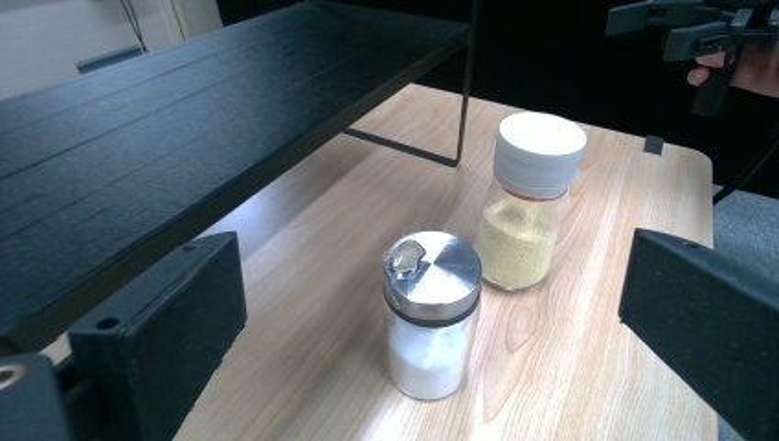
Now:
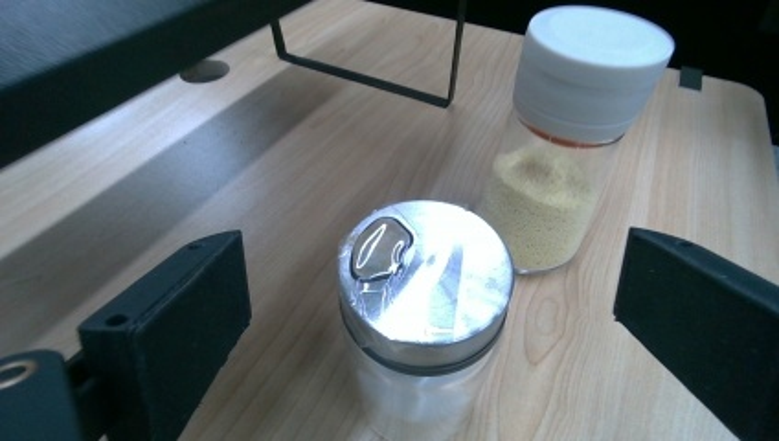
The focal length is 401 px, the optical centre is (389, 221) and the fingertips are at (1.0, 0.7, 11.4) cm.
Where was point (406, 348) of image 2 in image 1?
[421, 307]
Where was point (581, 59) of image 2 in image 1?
[526, 149]
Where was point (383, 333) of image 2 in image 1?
[408, 298]
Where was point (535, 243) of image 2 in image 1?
[513, 266]
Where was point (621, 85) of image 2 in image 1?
[554, 164]
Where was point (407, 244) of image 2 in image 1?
[422, 254]
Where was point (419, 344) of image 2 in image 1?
[428, 304]
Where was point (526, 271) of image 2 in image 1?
[510, 288]
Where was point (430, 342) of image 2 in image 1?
[434, 303]
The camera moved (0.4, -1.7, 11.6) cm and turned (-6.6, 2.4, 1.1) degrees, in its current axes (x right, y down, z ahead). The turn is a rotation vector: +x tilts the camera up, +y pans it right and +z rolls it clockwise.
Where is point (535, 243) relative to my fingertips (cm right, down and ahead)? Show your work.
Match in image 1: (513, 266)
Lens distortion: small
With the camera's turn undone = (513, 266) rotated by (6.6, -2.4, -1.1) degrees = (495, 217)
Disparity in x = 495 - 535 = -40 px
Pixels from centre = 495 - 389 = 106 px
Depth = (focal length * move right - pixels from centre * move ahead) / disparity = (401 * 0.4 - 106 * 11.6) / (-40) = (160.4 - 1229.6) / (-40) = -1069.2 / (-40) = 26.7 cm
Right of the camera = (x - centre x) * depth / focal length = (535 - 389) * 26.7 / 401 = 9.7 cm
Down from the camera = (y - centre y) * depth / focal length = (243 - 221) * 26.7 / 401 = 1.5 cm
Offset = (right, down, depth) - fingertips = (9.7, 1.5, 26.7) - (1.0, 0.7, 11.4) = (8.7, 0.8, 15.3) cm
Would the fingertips close on that exact spot? no
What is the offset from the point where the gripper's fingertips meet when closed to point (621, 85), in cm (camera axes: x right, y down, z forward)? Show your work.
Match in image 1: (554, 164)
Lens distortion: small
With the camera's turn undone = (554, 164) rotated by (6.6, -2.4, -1.1) degrees = (537, 114)
Disparity in x = 537 - 621 = -84 px
Pixels from centre = 537 - 389 = 148 px
Depth = (focal length * move right - pixels from centre * move ahead) / disparity = (401 * 0.4 - 148 * 11.6) / (-84) = (160.4 - 1716.8) / (-84) = -1556.4 / (-84) = 18.5 cm
Right of the camera: about 10.8 cm
Down from the camera: about -6.4 cm
Offset = (right, down, depth) - fingertips = (10.8, -6.4, 18.5) - (1.0, 0.7, 11.4) = (9.8, -7.1, 7.1) cm
Would the fingertips close on that exact spot? no
